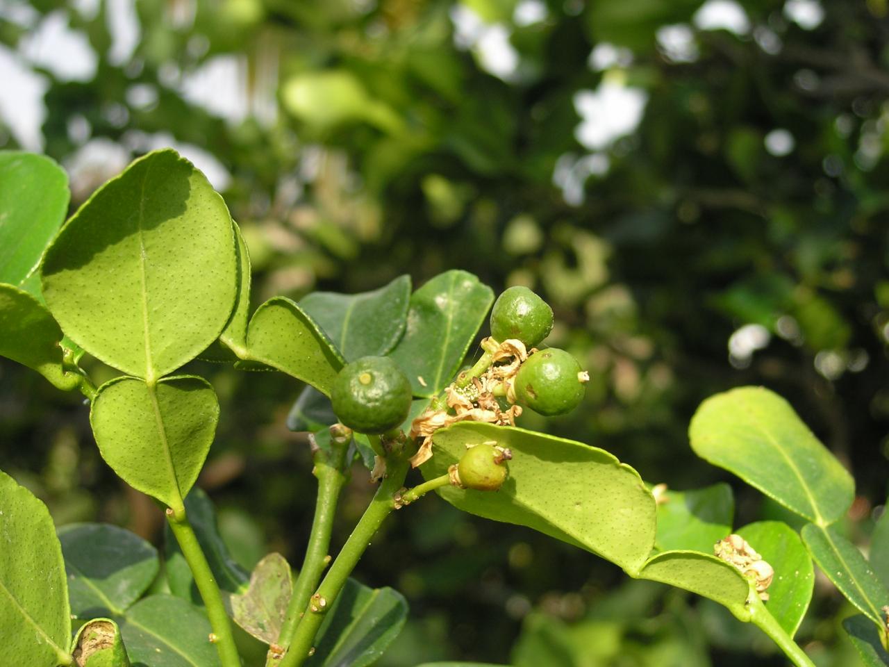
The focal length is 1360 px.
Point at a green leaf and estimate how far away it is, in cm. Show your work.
Location: (555, 491)
Edges: (435, 443), (653, 530)
Size in the image = √((653 - 435)² + (530 - 443)²) = 235 px
Physical size ≈ 3.6 cm
Distance = focal length × physical size / size in the image = 1360 × 3.6 / 235 = 20.8 cm
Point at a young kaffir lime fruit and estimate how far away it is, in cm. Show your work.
Location: (371, 394)
Edges: (330, 400), (410, 390)
Size in the image = √((410 - 330)² + (400 - 390)²) = 81 px
Physical size ≈ 1.2 cm
Distance = focal length × physical size / size in the image = 1360 × 1.2 / 81 = 20.1 cm
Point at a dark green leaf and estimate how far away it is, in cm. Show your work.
Location: (441, 329)
Edges: (413, 393), (467, 273)
Size in the image = √((467 - 413)² + (393 - 273)²) = 132 px
Physical size ≈ 2.4 cm
Distance = focal length × physical size / size in the image = 1360 × 2.4 / 132 = 24.7 cm
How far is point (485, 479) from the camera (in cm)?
19.8
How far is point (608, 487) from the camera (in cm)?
20.5
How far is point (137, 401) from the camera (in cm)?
21.2
